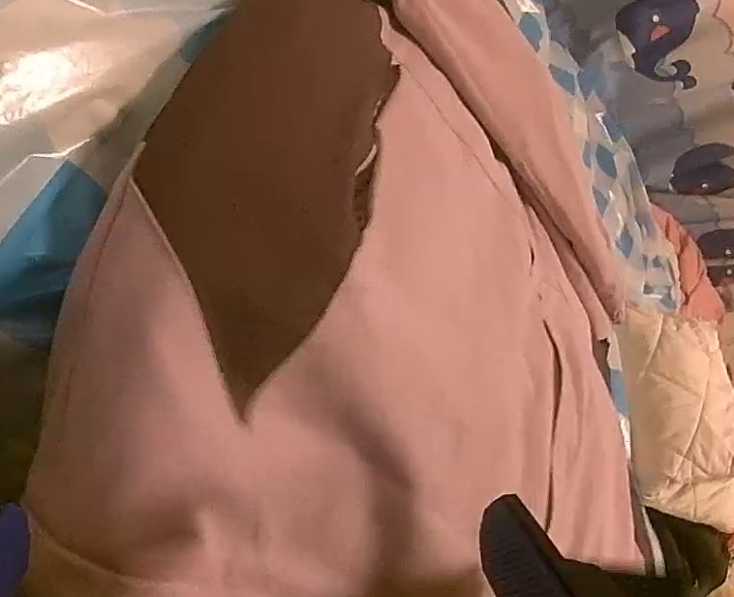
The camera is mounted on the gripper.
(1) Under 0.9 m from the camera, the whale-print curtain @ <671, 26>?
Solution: No.
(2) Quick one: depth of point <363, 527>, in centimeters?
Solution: 17.3 cm.
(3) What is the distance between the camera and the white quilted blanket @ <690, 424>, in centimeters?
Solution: 72.0 cm.
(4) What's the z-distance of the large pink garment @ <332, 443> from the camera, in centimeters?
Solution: 17.5 cm.
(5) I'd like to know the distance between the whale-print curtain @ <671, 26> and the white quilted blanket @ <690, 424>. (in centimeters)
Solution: 87.8 cm.
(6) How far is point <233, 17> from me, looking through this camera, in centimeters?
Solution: 21.8 cm.
